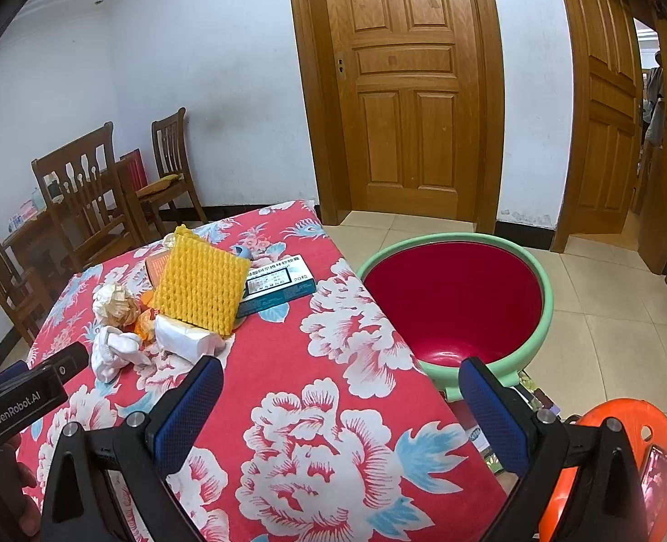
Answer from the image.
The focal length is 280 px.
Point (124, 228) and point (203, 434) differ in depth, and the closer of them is point (203, 434).
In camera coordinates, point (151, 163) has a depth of 188.1 centimetres.
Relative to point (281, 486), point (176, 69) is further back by 121.0 centimetres.
